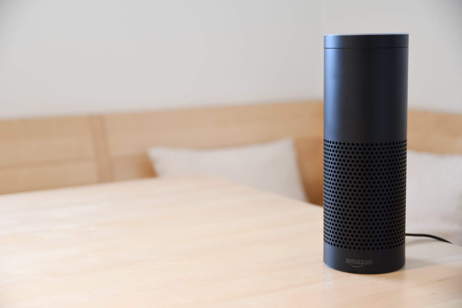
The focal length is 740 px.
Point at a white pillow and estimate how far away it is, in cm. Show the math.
Position in the image: (238, 165)
Edges: (149, 156), (297, 170)
Size in the image = √((297 − 149)² + (170 − 156)²) = 149 px
Actual size ≈ 38.0 cm
Distance = focal length × actual size / size in the image = 740 × 38.0 / 149 = 188.7 cm
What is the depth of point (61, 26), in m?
1.832
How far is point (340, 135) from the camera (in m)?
0.757
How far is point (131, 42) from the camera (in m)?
1.931
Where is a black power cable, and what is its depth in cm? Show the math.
Position in the image: (427, 236)
Edges: (406, 233), (451, 243)
Size in the image = √((451 − 406)² + (243 − 233)²) = 46 px
Actual size ≈ 5.4 cm
Distance = focal length × actual size / size in the image = 740 × 5.4 / 46 = 86.9 cm
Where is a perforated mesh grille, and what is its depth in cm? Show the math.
Position in the image: (364, 195)
Edges: (364, 249), (365, 143)
Size in the image = √((365 − 364)² + (249 − 143)²) = 106 px
Actual size ≈ 10.8 cm
Distance = focal length × actual size / size in the image = 740 × 10.8 / 106 = 75.4 cm
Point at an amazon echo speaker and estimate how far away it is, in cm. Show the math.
Position in the image: (366, 151)
Edges: (364, 273), (366, 35)
Size in the image = √((366 − 364)² + (273 − 35)²) = 238 px
Actual size ≈ 24.1 cm
Distance = focal length × actual size / size in the image = 740 × 24.1 / 238 = 74.9 cm
